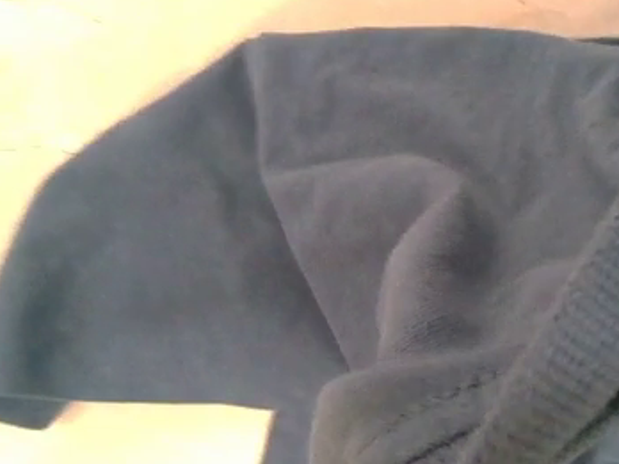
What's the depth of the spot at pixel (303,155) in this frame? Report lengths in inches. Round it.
Around 9 in.
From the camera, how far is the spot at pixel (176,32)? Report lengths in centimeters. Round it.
Around 27 cm.
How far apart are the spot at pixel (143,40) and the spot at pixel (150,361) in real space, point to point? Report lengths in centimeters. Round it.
Around 12 cm.
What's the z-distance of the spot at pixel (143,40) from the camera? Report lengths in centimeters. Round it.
Around 27 cm.
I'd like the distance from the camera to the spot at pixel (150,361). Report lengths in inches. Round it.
Around 9 in.
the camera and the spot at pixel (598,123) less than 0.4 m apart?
Yes.
